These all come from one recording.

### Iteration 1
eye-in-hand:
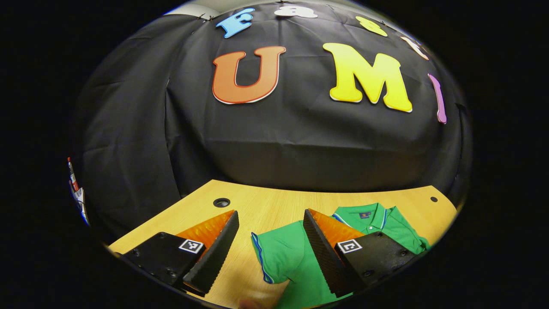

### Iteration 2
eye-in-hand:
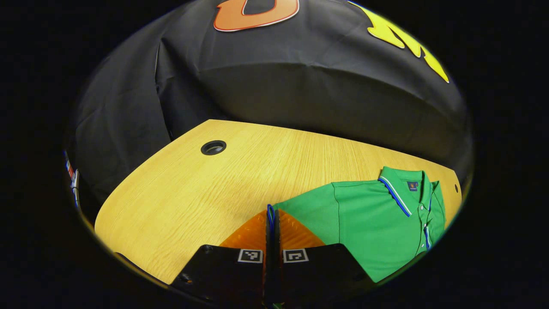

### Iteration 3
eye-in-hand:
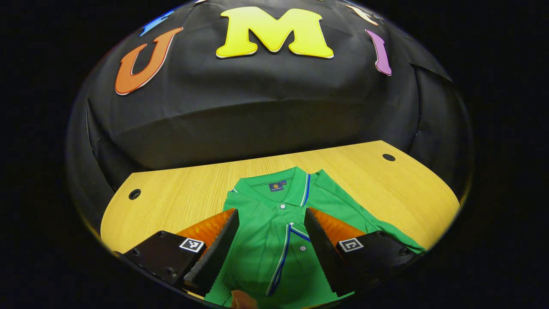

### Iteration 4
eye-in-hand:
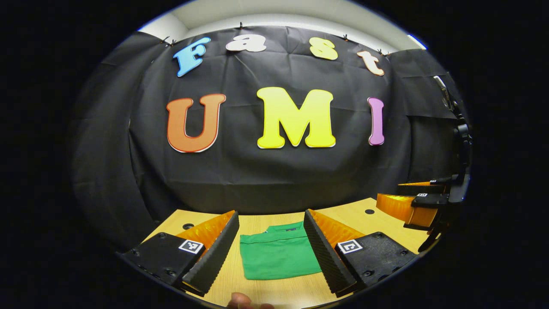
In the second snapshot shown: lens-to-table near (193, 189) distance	6.1 in
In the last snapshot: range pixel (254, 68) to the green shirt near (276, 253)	33.8 in
